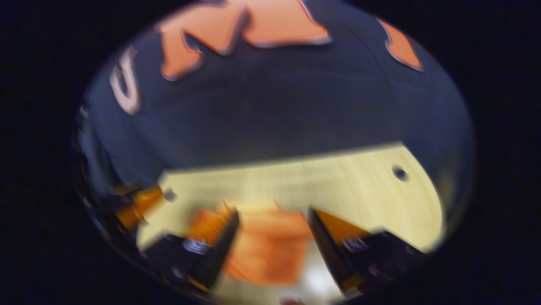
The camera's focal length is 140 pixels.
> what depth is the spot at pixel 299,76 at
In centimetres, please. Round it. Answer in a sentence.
Its depth is about 25 centimeters.
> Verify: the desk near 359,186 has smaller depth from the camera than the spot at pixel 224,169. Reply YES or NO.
YES
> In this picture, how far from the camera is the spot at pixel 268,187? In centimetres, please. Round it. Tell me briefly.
38 centimeters, roughly.
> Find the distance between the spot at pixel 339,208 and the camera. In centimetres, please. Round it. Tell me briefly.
Close to 28 centimeters.
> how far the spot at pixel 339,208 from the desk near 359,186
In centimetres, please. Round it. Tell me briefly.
Estimated: 10 centimeters.
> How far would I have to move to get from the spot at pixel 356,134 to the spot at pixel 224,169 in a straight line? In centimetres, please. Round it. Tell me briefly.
approx 48 centimeters
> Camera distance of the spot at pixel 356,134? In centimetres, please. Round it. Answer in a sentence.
I'd estimate 37 centimeters.
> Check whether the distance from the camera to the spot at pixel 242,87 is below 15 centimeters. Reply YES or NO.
NO
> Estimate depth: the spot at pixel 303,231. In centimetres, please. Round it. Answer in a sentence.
It's roughly 25 centimeters from the lens.
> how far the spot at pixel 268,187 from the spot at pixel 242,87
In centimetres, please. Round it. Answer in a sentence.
I get 31 centimeters.
